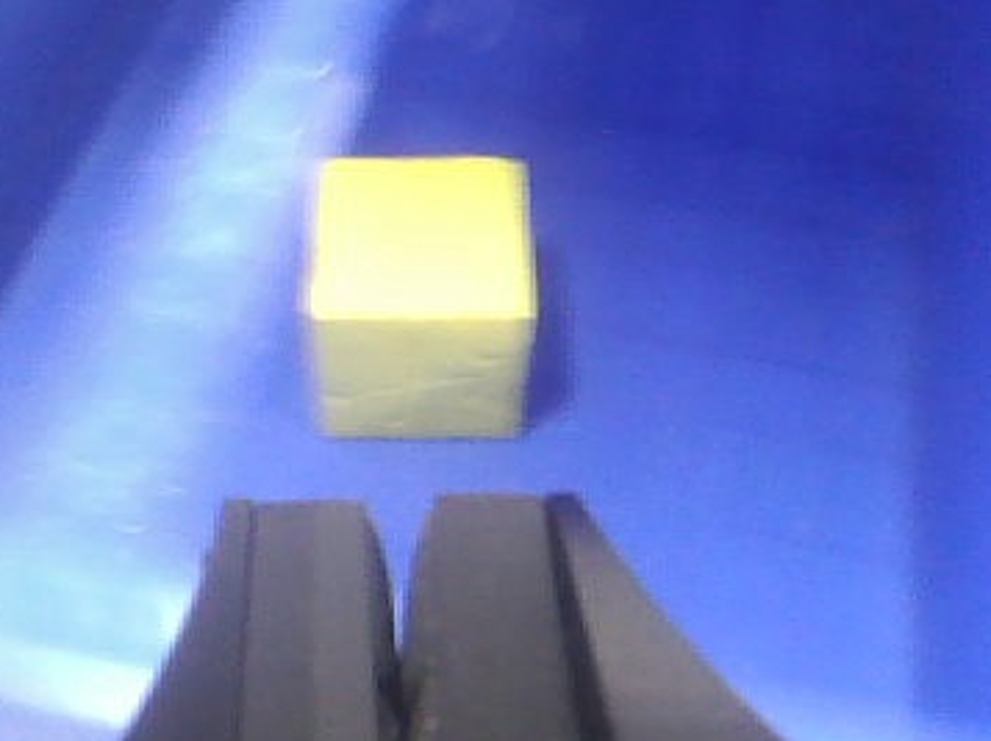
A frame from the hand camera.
the bright yellow matte foam cube at (423, 287) grasp width: 2.3 inches.
